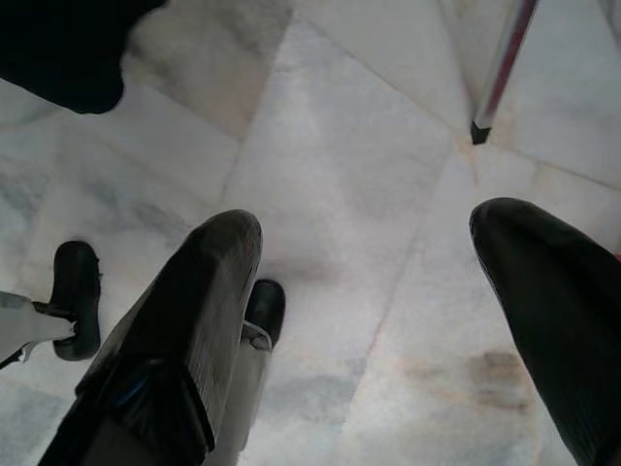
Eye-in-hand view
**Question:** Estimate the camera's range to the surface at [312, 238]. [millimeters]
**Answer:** Looks like 633 millimeters.

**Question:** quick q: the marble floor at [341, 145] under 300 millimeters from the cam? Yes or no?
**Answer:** no

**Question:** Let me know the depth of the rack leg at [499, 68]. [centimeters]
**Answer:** 50.5 centimeters, roughly.

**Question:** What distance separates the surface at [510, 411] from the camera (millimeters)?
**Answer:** The camera is 644 millimeters from the surface at [510, 411].

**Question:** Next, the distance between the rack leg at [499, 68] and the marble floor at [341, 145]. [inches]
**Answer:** Around 9.6 inches.

